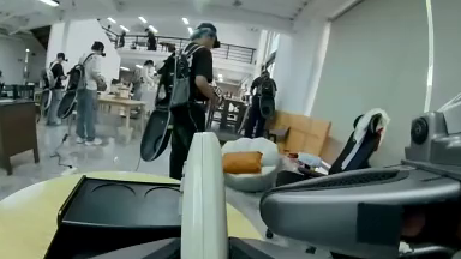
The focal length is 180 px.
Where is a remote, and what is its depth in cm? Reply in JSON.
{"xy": [204, 230], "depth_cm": 7.9}
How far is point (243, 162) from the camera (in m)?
2.278
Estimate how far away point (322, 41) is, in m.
2.426
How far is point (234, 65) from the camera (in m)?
4.450
